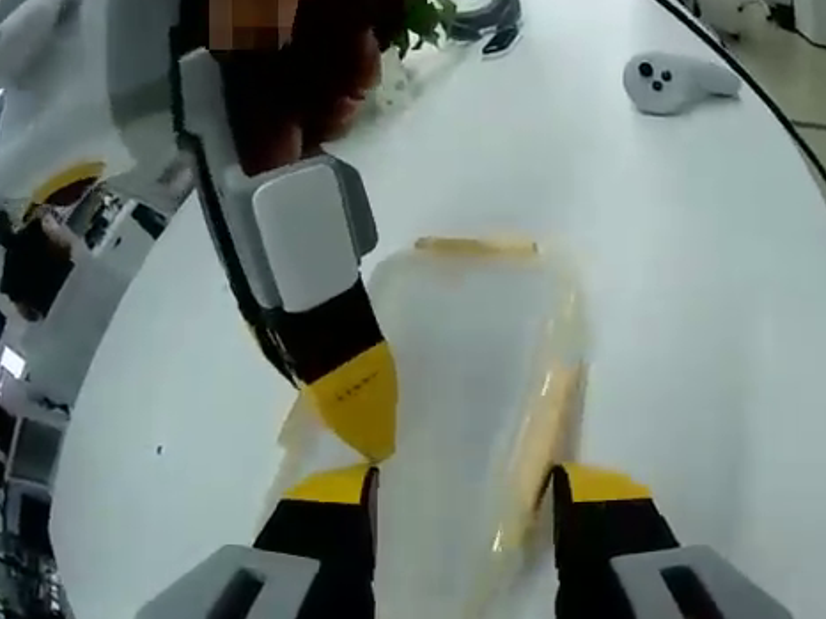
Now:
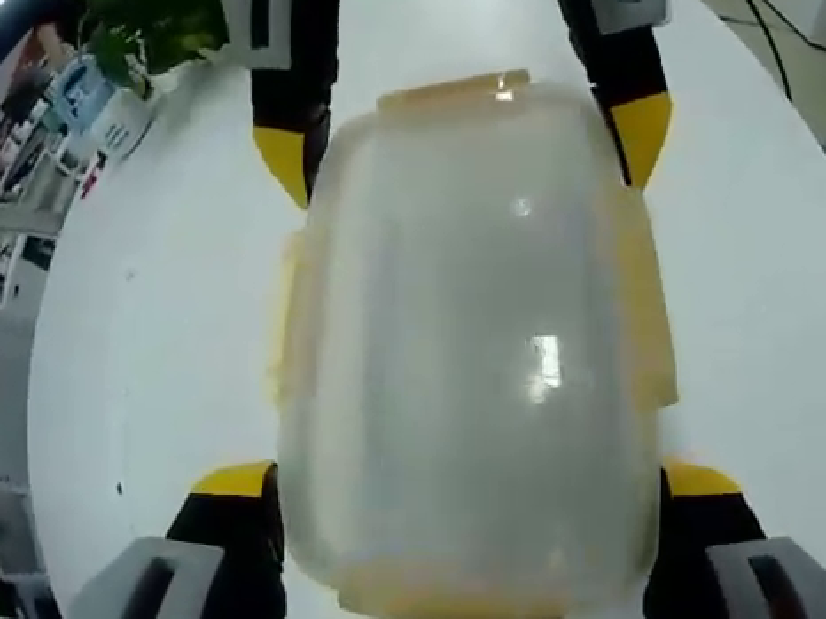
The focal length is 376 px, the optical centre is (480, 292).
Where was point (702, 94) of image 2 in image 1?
[747, 249]
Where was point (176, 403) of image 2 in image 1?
[232, 404]
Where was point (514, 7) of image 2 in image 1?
[598, 130]
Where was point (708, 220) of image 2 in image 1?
[700, 388]
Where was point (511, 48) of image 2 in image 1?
[580, 178]
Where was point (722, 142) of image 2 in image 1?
[748, 306]
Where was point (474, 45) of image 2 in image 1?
[550, 168]
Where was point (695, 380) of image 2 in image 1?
hidden
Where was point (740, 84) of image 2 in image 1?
[793, 236]
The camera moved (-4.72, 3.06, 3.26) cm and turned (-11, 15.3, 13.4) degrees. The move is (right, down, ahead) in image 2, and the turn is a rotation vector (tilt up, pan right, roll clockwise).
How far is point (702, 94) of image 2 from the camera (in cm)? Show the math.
Match in image 1: (747, 249)
Lens distortion: too large to triangulate
Depth by eye ≈ 19.7 cm
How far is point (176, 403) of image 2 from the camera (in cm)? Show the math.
Match in image 1: (232, 404)
Lens distortion: too large to triangulate
Depth by eye ≈ 19.4 cm
